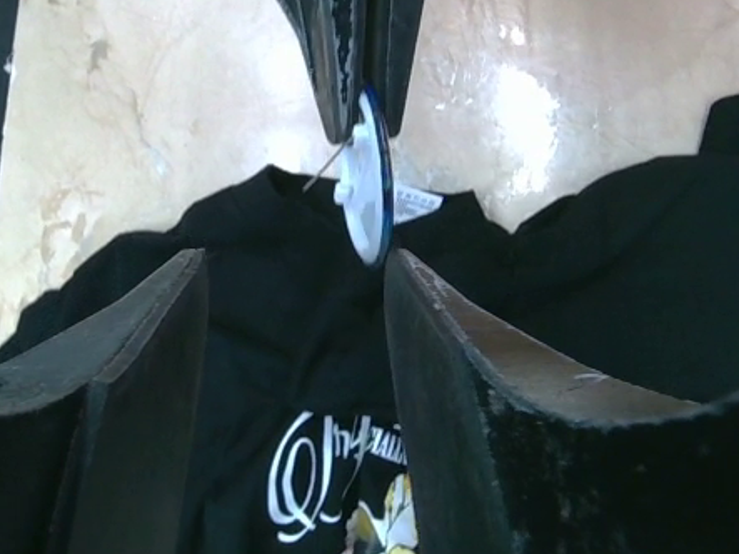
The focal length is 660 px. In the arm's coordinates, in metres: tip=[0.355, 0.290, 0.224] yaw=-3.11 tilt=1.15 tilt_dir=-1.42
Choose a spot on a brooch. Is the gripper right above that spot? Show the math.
Brooch: pixel (371, 184)
Spot straight below the gripper: (397, 319)
Error right in the picture ~ 0.020 m (measured in the arm's xy plane; from this camera angle, the point appears left of the landing spot)
Error up in the picture ~ 0.016 m
Picture right, in the arm's axes = (cos(yaw), sin(yaw)) = (cos(-3.11), sin(-3.11)) = (-1.000, -0.032)
Picture up, in the arm's axes = (-sin(yaw), cos(yaw)) = (0.032, -1.000)
Move = error right * picture right + error up * picture up = 0.020 * (-1.000, -0.032) + 0.016 * (0.032, -1.000) = (-0.019, -0.017) m
Target = tip + move = (0.355, 0.290) + (-0.019, -0.017) = (0.336, 0.273) m
Distance to move = sqrt((-0.019)**2 + (-0.017)**2) = 0.025 m
Lined up (within 0.02 m)? 0.025 >= 0.02, so no
